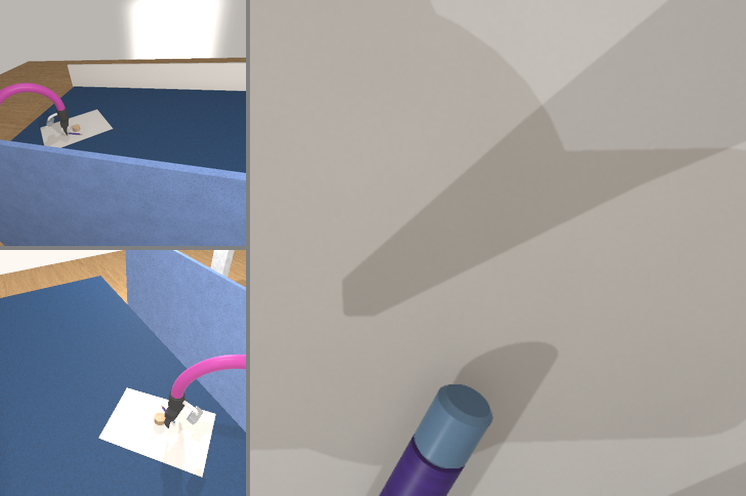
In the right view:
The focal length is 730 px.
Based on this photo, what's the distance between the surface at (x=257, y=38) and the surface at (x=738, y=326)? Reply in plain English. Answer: A string stretched from the surface at (x=257, y=38) to the surface at (x=738, y=326) would measure 8.0 centimeters.
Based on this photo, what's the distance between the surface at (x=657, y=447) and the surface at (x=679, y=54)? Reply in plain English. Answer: A string stretched from the surface at (x=657, y=447) to the surface at (x=679, y=54) would measure 6.3 centimeters.
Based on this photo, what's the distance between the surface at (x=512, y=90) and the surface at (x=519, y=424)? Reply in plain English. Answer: A string stretched from the surface at (x=512, y=90) to the surface at (x=519, y=424) would measure 5.3 centimeters.
